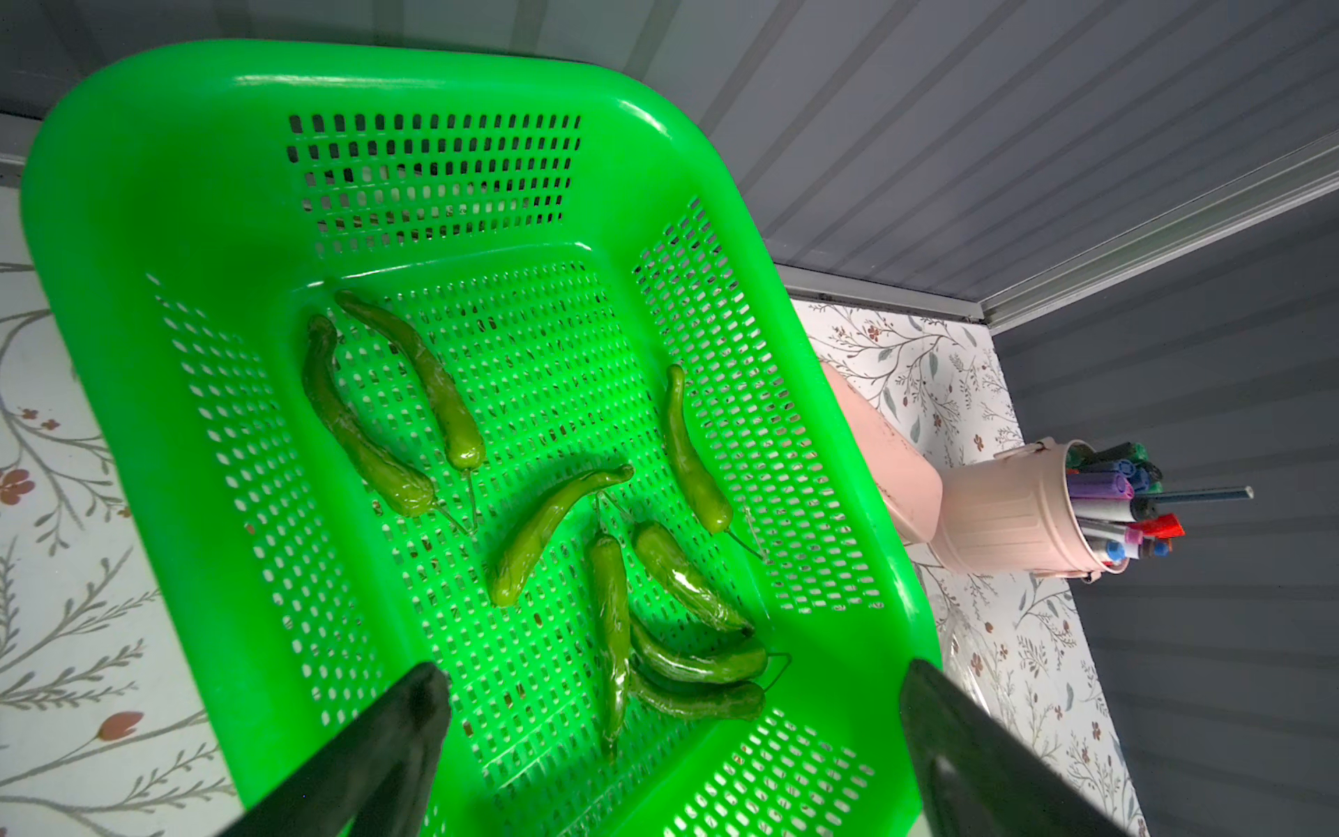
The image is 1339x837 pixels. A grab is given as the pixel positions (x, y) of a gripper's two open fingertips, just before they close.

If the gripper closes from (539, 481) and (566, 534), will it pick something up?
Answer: Yes

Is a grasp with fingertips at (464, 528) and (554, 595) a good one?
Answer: Yes

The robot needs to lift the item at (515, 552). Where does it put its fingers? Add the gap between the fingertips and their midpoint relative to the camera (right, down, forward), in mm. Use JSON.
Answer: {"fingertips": [[524, 480], [571, 537]], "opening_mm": 39, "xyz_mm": [-66, 47, 258]}

